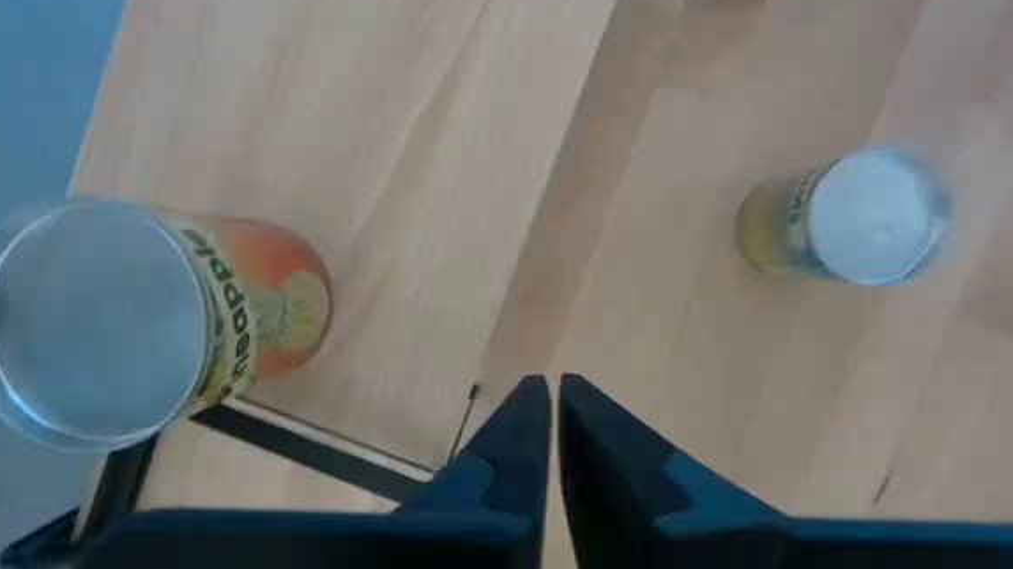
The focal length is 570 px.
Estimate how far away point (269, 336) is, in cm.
19.2
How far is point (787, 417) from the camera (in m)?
0.381
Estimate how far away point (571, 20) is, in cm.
23.2
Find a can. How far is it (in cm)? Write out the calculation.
Pixel: (133, 308)
Edge pixels: (131, 442), (154, 212)
Size in pixels = √((154 − 131)² + (442 − 212)²) = 231 px
True size ≈ 6.2 cm
Distance = focal length × true size ÷ size in pixels = 570 × 6.2 ÷ 231 = 15.3 cm
